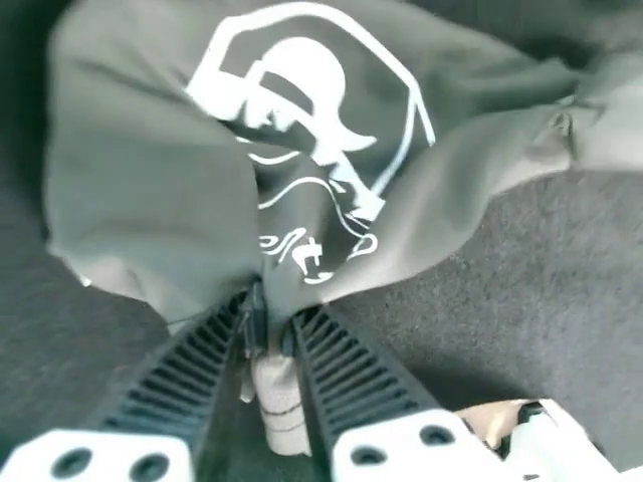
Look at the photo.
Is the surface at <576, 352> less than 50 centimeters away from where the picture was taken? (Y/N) Y
